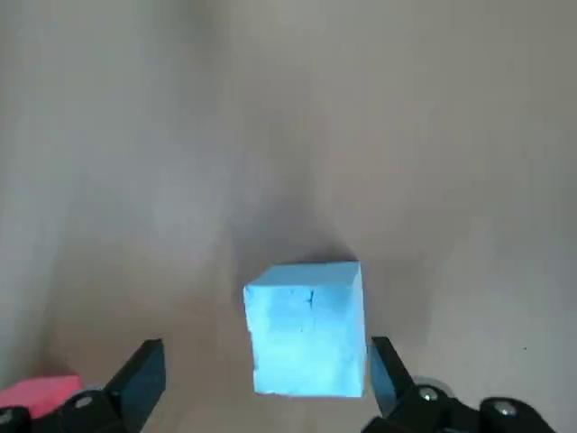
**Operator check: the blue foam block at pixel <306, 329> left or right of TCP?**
Right, judging by the image.

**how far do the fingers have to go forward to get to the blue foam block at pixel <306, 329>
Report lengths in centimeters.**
Close to 2.6 centimeters.

